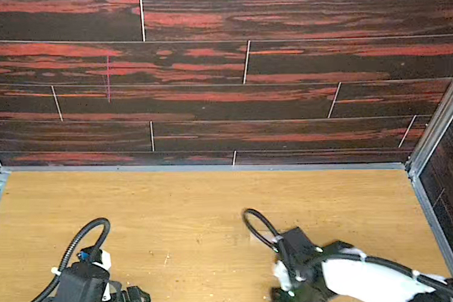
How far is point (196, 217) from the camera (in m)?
1.112
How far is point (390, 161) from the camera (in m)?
1.247
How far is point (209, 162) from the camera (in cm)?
124.0
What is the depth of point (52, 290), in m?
0.608
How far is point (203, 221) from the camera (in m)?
1.106
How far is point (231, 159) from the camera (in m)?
1.228
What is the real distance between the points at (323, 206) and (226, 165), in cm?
28.4
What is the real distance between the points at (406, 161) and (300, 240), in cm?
65.3
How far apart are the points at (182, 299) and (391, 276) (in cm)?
51.1
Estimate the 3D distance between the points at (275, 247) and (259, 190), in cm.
38.8
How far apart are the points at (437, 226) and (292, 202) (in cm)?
38.2
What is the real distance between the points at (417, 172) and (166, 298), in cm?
80.0
